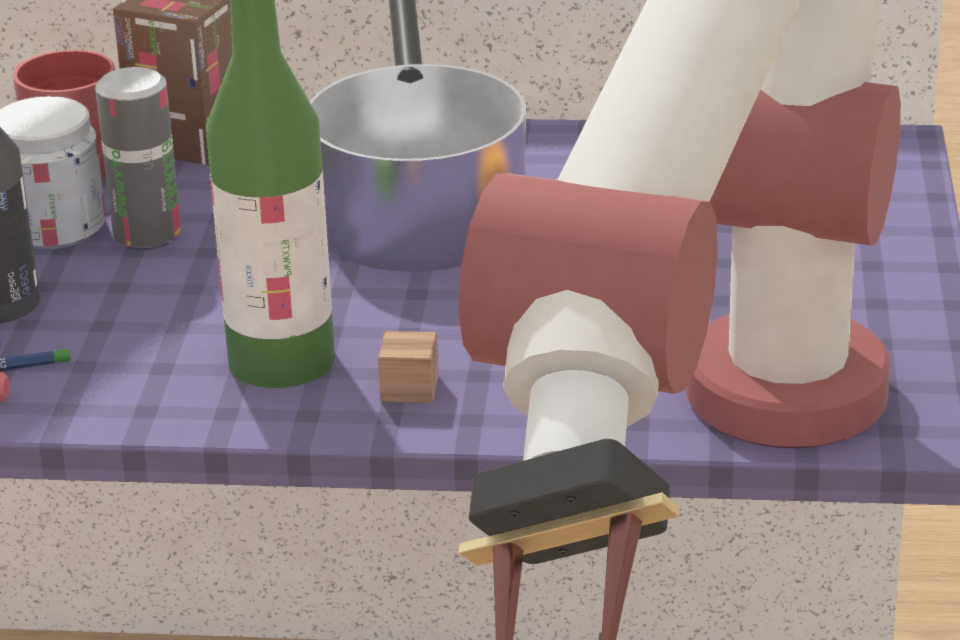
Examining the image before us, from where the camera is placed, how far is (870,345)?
5.322 feet

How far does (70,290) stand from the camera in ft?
5.865

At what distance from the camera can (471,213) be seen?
178.5 centimetres

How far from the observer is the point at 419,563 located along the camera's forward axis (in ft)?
8.121

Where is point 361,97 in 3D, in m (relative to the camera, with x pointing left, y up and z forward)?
(0.094, 0.177, 1.890)

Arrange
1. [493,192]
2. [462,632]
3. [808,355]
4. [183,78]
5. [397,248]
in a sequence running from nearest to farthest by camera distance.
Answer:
1. [493,192]
2. [808,355]
3. [397,248]
4. [183,78]
5. [462,632]

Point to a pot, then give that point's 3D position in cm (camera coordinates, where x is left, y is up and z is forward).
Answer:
[413, 124], at (5.4, 15.7, 191.6)

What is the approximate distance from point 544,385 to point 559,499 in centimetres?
7.2

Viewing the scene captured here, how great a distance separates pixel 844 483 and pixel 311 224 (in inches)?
15.60

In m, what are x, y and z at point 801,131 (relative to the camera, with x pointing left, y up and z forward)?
(-0.201, 0.118, 1.490)

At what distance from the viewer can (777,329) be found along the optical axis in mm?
1563

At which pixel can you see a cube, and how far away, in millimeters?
(408, 367), 1625 millimeters

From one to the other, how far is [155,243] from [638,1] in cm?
54.3

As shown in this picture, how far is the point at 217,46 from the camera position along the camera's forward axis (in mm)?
1935

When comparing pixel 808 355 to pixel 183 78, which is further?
pixel 183 78

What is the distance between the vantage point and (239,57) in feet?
5.122

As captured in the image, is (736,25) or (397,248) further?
(397,248)

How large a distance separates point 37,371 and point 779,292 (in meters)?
0.530

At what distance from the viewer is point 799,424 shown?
1565 mm
